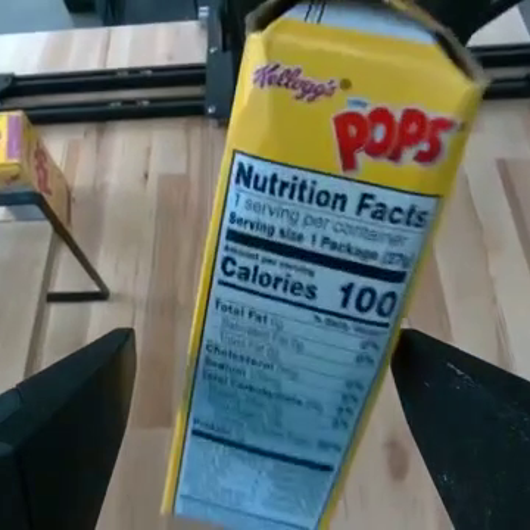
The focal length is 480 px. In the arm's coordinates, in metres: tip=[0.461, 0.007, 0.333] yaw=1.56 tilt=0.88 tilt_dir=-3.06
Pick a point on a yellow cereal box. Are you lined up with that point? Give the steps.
Yellow cereal box: at (362, 86)
Spot straight below the gripper: (270, 352)
Error right in the picture: about 0.018 m
Error up in the picture: about 0.022 m
Picture right, in the arm's axes = (cos(yaw), sin(yaw)) = (cos(1.56), sin(1.56)) = (0.011, 1.000)
Picture up, in the arm's axes = (-sin(yaw), cos(yaw)) = (-1.000, 0.011)
Move = error right * picture right + error up * picture up = 0.018 * (0.011, 1.000) + 0.022 * (-1.000, 0.011) = (-0.022, 0.018) m
Target = tip + move = (0.461, 0.007) + (-0.022, 0.018) = (0.439, 0.025) m
Length of the move = sqrt((-0.022)^2 + 0.018^2) = 0.028 m
Lined up (within 0.02 m)? 0.028 >= 0.02, so no
